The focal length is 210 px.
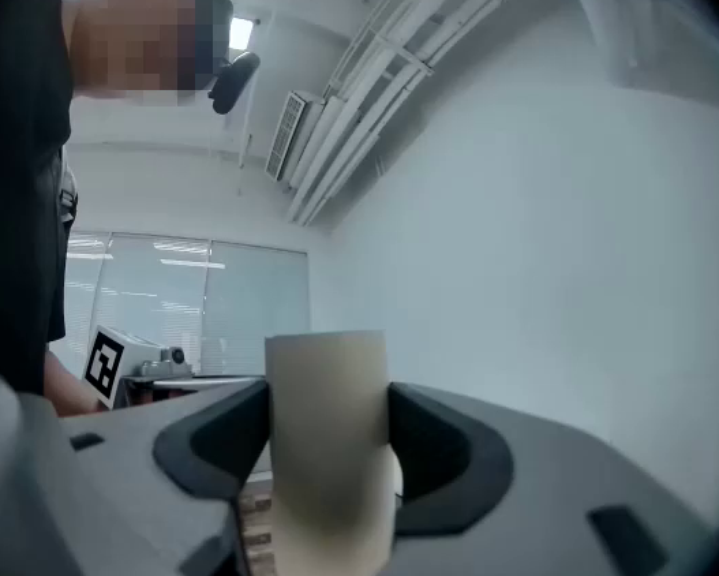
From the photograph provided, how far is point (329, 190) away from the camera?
1.998 metres

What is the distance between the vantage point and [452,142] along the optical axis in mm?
1143

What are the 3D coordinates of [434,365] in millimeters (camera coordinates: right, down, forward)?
(481, 489, 1243)

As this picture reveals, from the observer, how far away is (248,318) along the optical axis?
1.891 m

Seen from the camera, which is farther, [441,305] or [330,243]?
[330,243]

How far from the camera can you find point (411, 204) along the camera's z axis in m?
1.466

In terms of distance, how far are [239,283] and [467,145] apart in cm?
225.7

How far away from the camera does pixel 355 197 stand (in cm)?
215.0

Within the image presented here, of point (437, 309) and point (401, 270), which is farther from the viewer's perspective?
point (401, 270)

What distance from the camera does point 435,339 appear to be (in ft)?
4.104

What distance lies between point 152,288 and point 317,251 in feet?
6.105

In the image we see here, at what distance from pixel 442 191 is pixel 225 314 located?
2123mm

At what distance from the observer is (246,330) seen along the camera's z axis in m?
1.845

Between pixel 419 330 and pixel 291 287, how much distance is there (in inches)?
58.33

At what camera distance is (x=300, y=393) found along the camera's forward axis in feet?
0.257

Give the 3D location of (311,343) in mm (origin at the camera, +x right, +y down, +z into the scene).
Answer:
(-21, 24, 86)

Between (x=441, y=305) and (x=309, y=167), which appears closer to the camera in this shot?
(x=441, y=305)

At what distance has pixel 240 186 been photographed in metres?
2.149

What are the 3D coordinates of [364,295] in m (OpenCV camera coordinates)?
(0.052, 0.071, 1.922)

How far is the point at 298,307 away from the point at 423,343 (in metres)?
1.420

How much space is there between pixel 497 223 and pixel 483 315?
48.7cm
